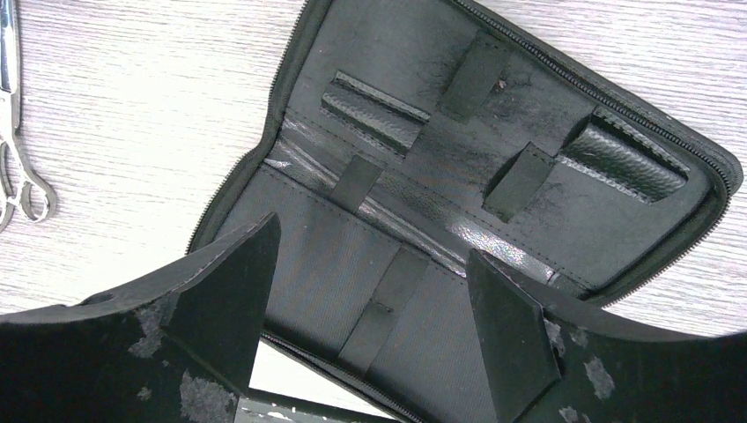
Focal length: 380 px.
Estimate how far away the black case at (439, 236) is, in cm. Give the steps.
Actual size ≈ 20.3 cm
Edge pixels: (351, 389), (550, 47)
Size in the image = √((550 - 351)² + (389 - 47)²) = 396 px
Depth = focal length × actual size / size in the image = 380 × 20.3 / 396 = 19.5 cm
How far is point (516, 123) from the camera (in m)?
0.188
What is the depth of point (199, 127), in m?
0.229
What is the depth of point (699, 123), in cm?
19.6
